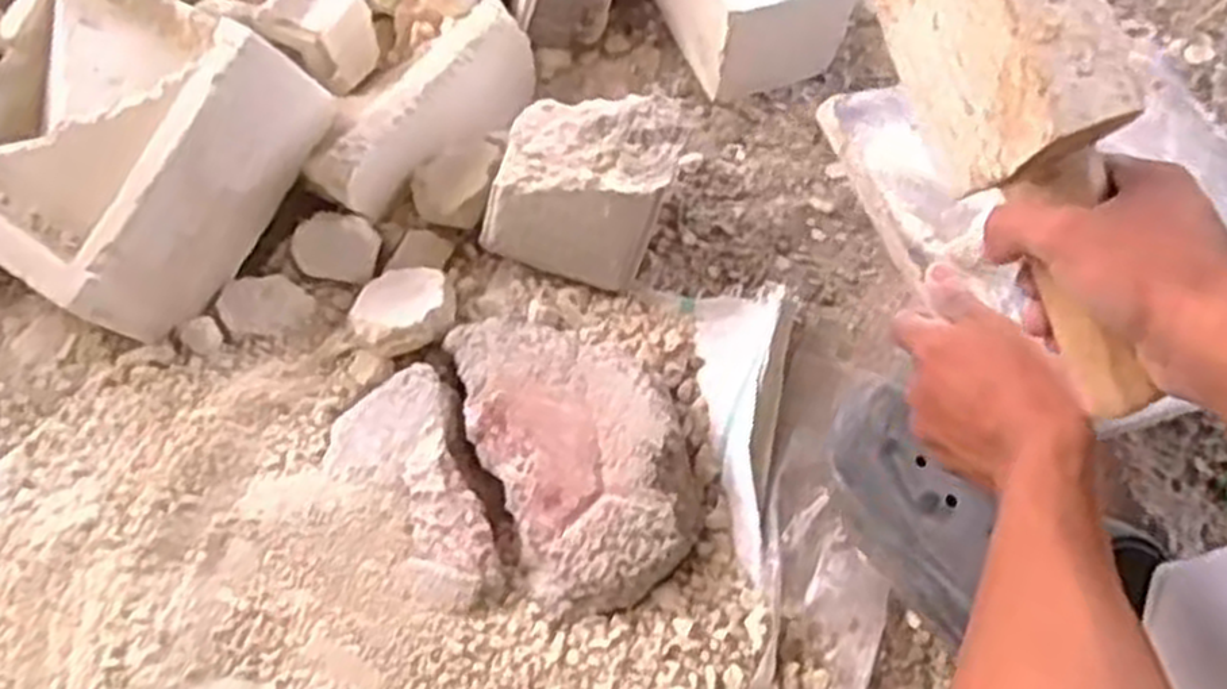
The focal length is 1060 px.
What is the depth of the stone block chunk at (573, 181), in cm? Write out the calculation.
Edge pixels: (653, 94), (590, 285)
True size: about 13.1 cm
Size in pixels = sqrt((653 - 590)^2 + (285 - 94)^2) = 201 px
Distance from the camera = focal length * true size / size in pixels = 1060 * 13.1 / 201 = 69.1 cm
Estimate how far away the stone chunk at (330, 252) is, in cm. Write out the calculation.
Edge pixels: (290, 246), (381, 246)
True size: about 6.0 cm
Size in pixels = 381 - 290 = 91 px
Distance from the camera = focal length * true size / size in pixels = 1060 * 6.0 / 91 = 69.9 cm
